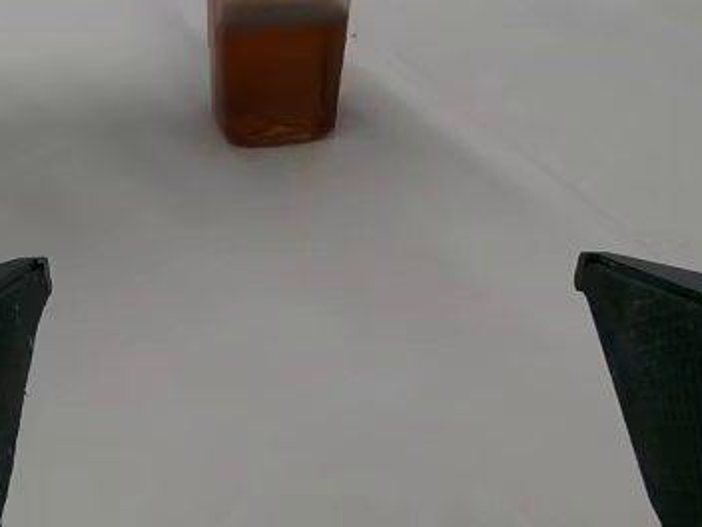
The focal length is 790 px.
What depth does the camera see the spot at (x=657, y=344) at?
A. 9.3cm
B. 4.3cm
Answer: A.
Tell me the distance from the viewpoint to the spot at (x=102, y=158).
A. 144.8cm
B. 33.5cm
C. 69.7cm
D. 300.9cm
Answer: B.
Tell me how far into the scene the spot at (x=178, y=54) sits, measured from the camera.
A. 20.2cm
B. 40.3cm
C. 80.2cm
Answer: B.
